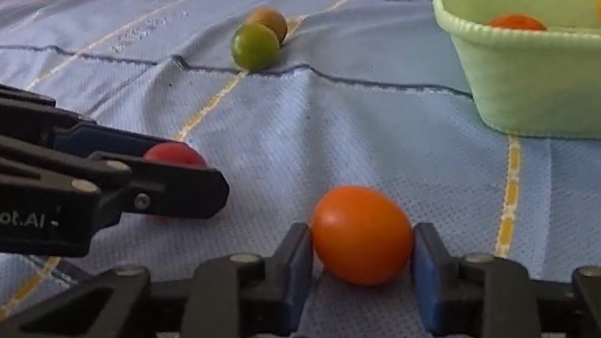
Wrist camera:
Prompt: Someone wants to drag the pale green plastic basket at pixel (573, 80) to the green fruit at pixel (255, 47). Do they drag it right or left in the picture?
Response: left

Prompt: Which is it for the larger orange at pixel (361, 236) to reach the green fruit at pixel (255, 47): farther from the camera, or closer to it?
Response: farther

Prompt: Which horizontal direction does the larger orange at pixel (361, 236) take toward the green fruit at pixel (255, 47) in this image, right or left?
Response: left

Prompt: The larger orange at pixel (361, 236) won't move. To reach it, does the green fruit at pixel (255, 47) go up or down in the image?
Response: down

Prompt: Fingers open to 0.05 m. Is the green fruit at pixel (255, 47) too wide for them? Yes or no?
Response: No.

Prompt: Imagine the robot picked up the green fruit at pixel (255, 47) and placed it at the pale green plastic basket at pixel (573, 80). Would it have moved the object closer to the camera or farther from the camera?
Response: closer

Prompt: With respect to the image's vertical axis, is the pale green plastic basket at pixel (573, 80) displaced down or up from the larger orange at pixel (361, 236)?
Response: up

